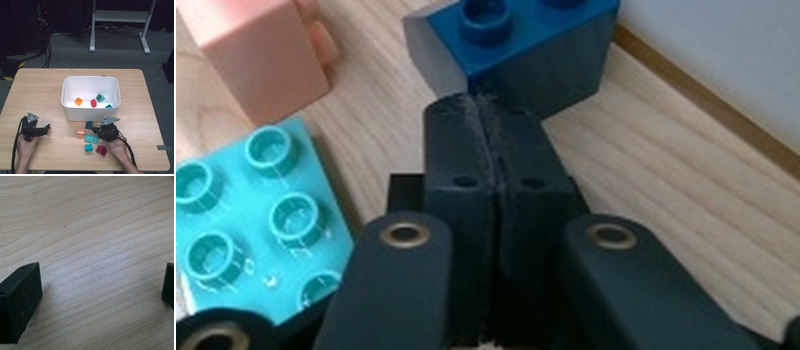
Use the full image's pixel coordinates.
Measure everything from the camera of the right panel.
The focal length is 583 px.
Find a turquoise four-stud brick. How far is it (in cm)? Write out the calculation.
Position in the image: (257, 217)
Edges: (177, 265), (335, 198)
Span in pixels = √((335 − 177)² + (265 − 198)²) = 172 px
Physical span ≈ 3.0 cm
Depth = focal length × physical span / span in pixels = 583 × 3.0 / 172 = 10.2 cm
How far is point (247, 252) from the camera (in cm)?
10.6
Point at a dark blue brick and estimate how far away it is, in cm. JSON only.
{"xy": [517, 39], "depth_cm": 9.4}
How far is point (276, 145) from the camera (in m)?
0.117
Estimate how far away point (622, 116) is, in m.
0.124
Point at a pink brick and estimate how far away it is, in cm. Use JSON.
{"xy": [241, 17], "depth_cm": 10.7}
